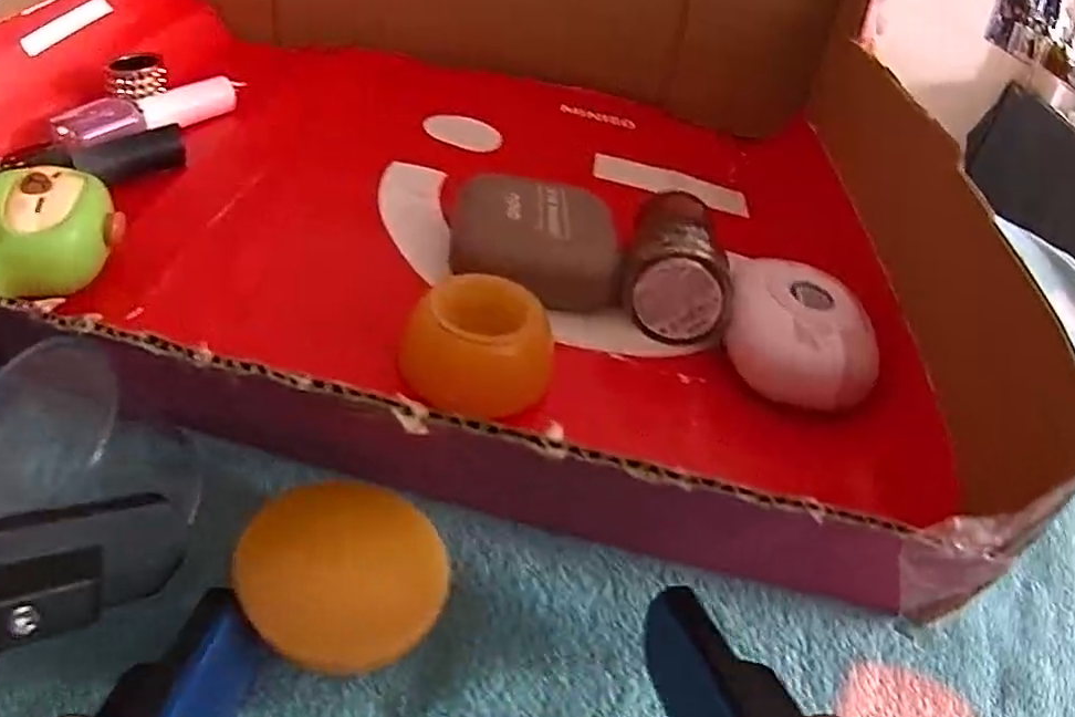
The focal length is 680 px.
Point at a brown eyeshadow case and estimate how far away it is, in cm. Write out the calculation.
Position in the image: (542, 235)
Endpoints: (449, 228), (621, 257)
Size in the image = √((621 - 449)² + (257 - 228)²) = 174 px
Physical size ≈ 4.8 cm
Distance from the camera = focal length × physical size / size in the image = 680 × 4.8 / 174 = 18.8 cm
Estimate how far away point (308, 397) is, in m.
0.11
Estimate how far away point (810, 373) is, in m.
0.16
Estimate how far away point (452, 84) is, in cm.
29.7
